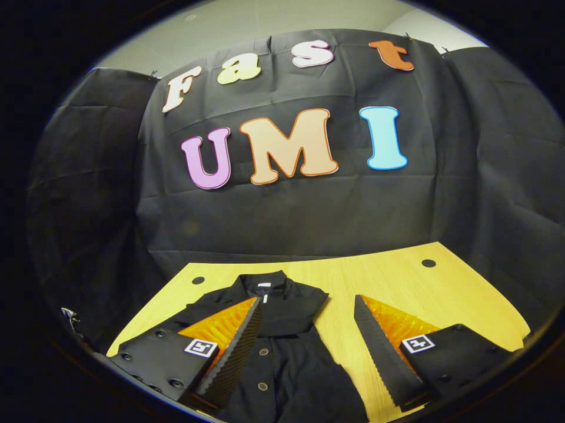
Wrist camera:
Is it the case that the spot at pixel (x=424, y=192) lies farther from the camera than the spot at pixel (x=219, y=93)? No
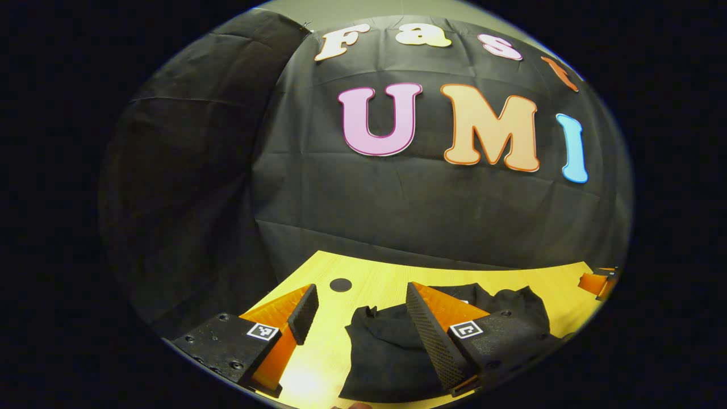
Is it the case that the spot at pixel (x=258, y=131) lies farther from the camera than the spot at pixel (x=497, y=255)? Yes
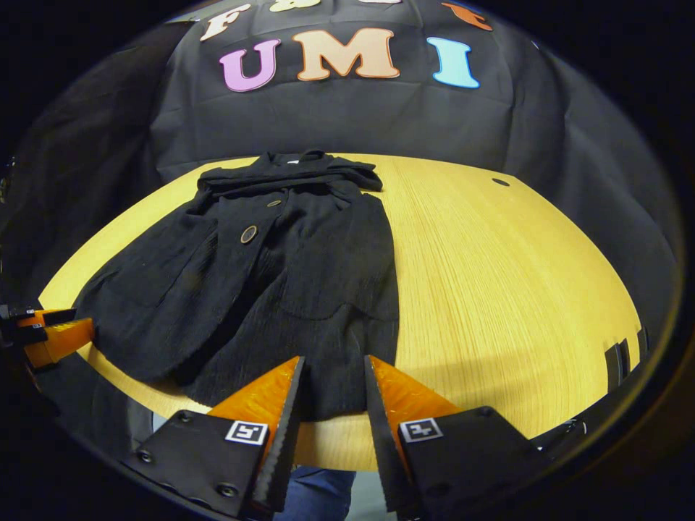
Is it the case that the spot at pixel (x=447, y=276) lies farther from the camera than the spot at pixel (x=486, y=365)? Yes
